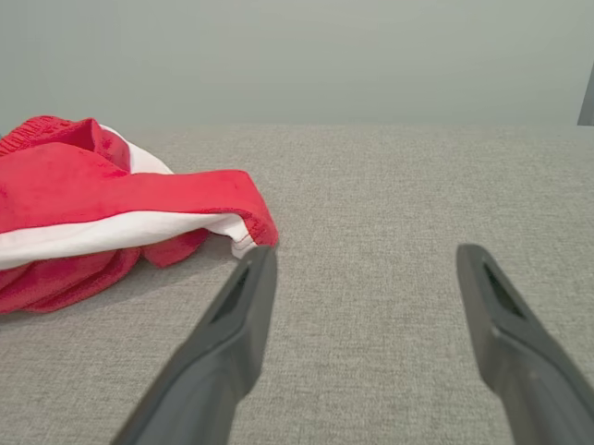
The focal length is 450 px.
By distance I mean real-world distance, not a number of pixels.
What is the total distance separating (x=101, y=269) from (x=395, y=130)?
26.1cm

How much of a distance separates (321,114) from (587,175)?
0.466 meters

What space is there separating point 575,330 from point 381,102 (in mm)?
545

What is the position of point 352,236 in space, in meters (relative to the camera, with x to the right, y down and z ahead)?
(0.033, 0.008, 0.262)

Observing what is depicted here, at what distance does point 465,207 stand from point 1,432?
253 millimetres

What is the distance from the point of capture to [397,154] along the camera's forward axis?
0.347 metres

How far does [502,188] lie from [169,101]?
58.3cm

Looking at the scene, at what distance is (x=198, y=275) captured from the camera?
0.823 feet

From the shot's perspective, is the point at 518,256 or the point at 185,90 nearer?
the point at 518,256

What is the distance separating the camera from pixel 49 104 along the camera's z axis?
78.2cm

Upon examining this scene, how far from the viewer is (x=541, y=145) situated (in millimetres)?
344

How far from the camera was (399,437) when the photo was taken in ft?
0.538

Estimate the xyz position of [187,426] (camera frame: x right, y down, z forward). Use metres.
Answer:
(-0.015, 0.029, 0.067)

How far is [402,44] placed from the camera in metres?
0.624

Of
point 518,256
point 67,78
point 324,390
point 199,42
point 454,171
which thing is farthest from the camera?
point 67,78

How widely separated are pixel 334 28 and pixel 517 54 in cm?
26.3

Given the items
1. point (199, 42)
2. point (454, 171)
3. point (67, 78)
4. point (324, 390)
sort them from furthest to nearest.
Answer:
point (67, 78), point (199, 42), point (454, 171), point (324, 390)

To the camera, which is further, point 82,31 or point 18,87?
point 18,87

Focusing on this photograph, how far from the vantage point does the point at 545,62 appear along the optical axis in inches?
23.57

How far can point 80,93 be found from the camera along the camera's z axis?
0.761m

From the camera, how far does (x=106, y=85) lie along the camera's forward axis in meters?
0.742

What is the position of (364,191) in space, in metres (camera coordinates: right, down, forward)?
(0.046, -0.021, 0.302)

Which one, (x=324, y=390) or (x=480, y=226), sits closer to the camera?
(x=324, y=390)
